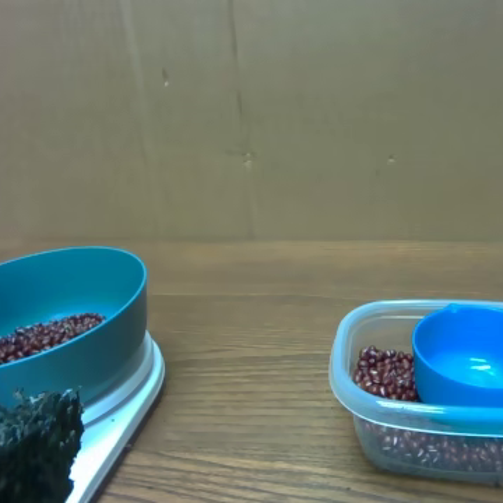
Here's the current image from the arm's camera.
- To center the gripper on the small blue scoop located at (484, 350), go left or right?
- Right
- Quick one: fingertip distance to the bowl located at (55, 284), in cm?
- 37.9 centimeters
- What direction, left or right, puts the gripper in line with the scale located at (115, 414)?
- Left
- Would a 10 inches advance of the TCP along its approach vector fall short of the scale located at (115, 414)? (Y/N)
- N
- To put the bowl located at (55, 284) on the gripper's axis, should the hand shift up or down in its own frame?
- Down
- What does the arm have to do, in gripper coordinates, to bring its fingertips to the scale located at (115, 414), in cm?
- Left: 13.8 centimeters / down: 17.2 centimeters / forward: 17.4 centimeters
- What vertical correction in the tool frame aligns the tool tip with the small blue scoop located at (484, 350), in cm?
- Down: 13.2 centimeters
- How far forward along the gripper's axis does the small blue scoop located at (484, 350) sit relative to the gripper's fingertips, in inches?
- 7.8 inches
